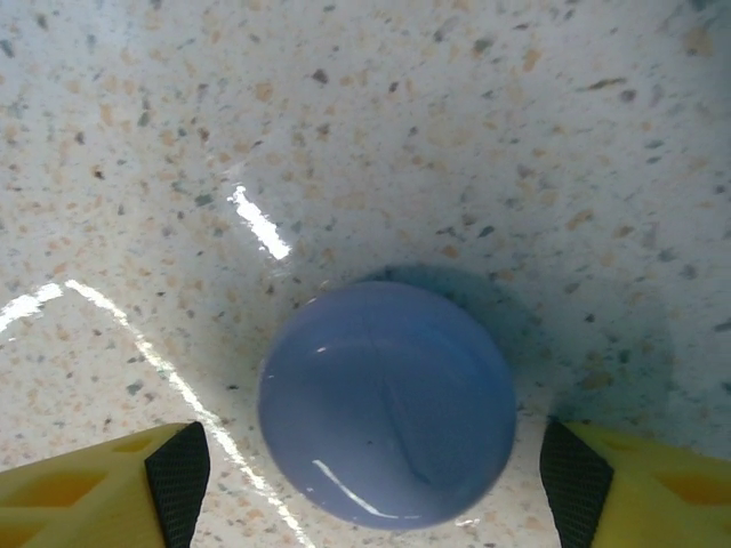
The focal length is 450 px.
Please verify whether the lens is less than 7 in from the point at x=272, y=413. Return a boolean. True
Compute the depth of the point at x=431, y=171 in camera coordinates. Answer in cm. 8.2
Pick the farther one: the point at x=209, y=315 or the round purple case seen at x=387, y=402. point at x=209, y=315
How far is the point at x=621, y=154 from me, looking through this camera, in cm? 7.5
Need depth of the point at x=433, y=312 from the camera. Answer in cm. 7.7
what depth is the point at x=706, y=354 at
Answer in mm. 81
